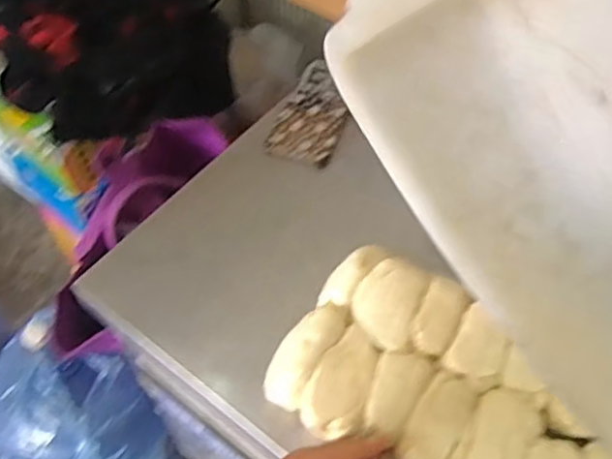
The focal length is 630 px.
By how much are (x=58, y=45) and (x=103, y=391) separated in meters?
0.534

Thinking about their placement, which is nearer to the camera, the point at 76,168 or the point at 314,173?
the point at 314,173

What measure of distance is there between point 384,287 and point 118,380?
0.599 meters

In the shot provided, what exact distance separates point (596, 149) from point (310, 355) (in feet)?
1.024

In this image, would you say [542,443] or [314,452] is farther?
[542,443]

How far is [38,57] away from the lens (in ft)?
3.073

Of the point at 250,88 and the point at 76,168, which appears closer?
the point at 76,168

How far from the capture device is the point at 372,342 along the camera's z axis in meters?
0.591

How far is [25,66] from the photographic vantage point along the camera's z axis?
0.961 metres

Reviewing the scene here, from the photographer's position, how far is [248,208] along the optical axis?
2.400ft

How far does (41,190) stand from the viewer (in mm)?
1127

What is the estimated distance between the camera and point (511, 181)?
15.86 inches

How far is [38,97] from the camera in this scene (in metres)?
0.939

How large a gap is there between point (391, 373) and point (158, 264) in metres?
0.279

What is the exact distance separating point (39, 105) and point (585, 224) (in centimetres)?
81.2

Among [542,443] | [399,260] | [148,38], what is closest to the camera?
[542,443]

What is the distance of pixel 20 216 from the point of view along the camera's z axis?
1.710 m

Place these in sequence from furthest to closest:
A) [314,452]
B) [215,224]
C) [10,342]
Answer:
[10,342], [215,224], [314,452]

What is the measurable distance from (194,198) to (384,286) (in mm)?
253

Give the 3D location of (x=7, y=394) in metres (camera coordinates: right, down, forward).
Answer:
(-0.461, 0.253, 1.020)

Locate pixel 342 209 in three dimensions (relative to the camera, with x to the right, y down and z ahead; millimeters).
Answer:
(45, -25, 739)

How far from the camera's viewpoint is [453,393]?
568mm

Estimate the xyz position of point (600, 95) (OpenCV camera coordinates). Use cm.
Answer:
(16.1, -7.4, 33.2)
